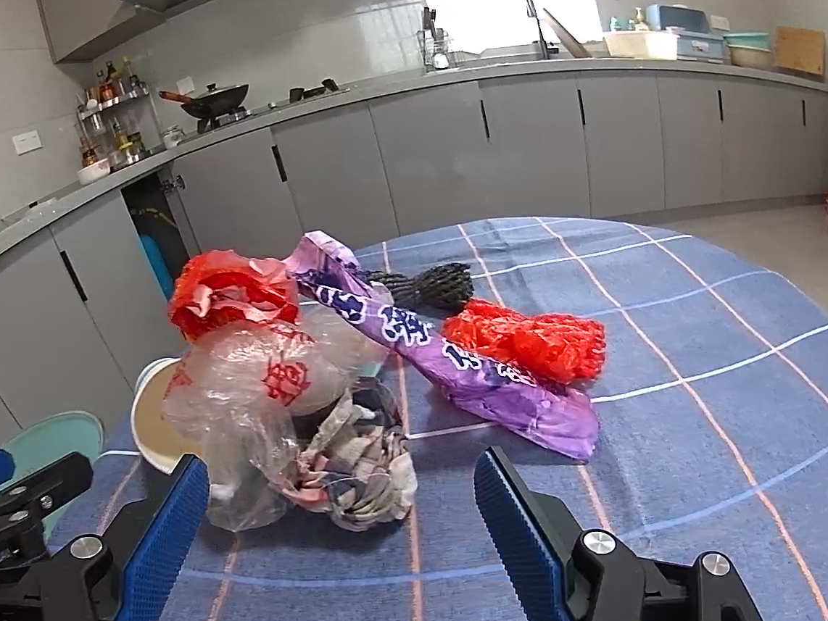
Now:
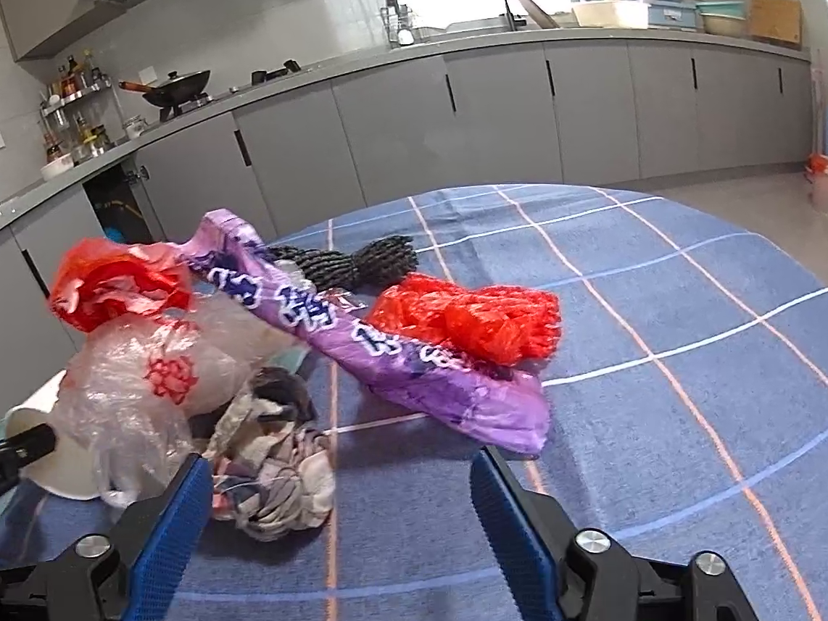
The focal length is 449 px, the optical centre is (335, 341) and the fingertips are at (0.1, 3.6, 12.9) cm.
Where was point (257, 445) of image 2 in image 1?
[353, 445]
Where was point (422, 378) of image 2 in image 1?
[498, 391]
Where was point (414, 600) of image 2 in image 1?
[490, 580]
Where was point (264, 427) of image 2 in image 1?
[357, 430]
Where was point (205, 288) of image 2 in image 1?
[306, 303]
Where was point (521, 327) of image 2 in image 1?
[578, 351]
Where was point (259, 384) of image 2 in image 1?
[354, 391]
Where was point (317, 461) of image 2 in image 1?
[404, 461]
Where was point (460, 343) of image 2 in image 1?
[526, 363]
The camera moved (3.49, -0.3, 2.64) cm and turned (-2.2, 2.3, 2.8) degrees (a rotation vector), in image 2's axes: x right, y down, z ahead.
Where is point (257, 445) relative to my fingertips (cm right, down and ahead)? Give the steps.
In image 1: (353, 445)
Lens distortion: small
Without the rotation = (353, 445) rotated by (2.2, -2.3, -2.8) degrees = (339, 426)
Shift in x = 339 - 257 = 82 px
Pixels from centre = 339 - 335 = 4 px
Depth = (focal length × move right - pixels from centre × move ahead) / shift = (449 × 3.49 - 4 × 2.64) / 82 = (1567.01 - 10.56) / 82 = 1556.45 / 82 = 19.0 cm
Right of the camera = (x - centre x) × depth / focal length = (257 - 335) × 19.0 / 449 = -3.3 cm
Down from the camera = (y - centre y) × depth / focal length = (445 - 341) × 19.0 / 449 = 4.4 cm
Offset = (right, down, depth) - fingertips = (-3.3, 4.4, 19.0) - (0.1, 3.6, 12.9) = (-3.4, 0.8, 6.1) cm
Between the fingers? no
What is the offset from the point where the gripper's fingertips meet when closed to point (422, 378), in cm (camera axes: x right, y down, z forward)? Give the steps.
In image 1: (498, 391)
Lens distortion: too large to triangulate
Estimated depth ≈ 18.1 cm
Right of the camera = (x - centre x) × depth / focal length = (422 - 335) × 18.1 / 449 = 3.5 cm
Down from the camera = (y - centre y) × depth / focal length = (378 - 341) × 18.1 / 449 = 1.5 cm
Offset = (right, down, depth) - fingertips = (3.5, 1.5, 18.1) - (0.1, 3.6, 12.9) = (3.4, -2.1, 5.2) cm
Between the fingers? no
